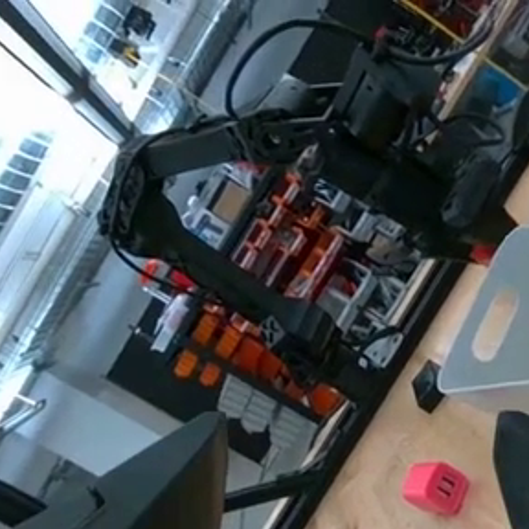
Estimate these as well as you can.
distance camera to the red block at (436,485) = 45 cm
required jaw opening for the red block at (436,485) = 5 cm
